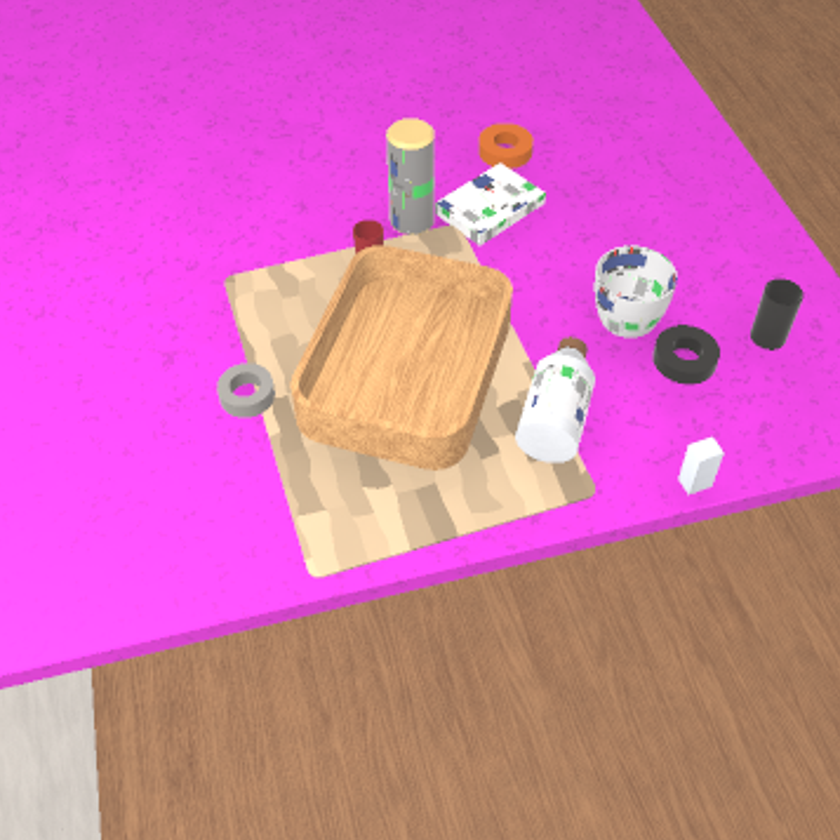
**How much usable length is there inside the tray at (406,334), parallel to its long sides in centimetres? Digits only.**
22.0

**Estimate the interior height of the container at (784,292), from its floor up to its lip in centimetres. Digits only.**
6.6

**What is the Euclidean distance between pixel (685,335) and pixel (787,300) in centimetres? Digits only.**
11.4

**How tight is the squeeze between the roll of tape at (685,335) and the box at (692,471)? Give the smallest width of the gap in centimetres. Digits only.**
10.9

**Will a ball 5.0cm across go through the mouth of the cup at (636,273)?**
Yep

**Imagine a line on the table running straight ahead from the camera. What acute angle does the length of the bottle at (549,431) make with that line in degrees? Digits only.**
18

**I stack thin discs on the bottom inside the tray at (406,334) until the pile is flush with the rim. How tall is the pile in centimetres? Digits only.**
4.6

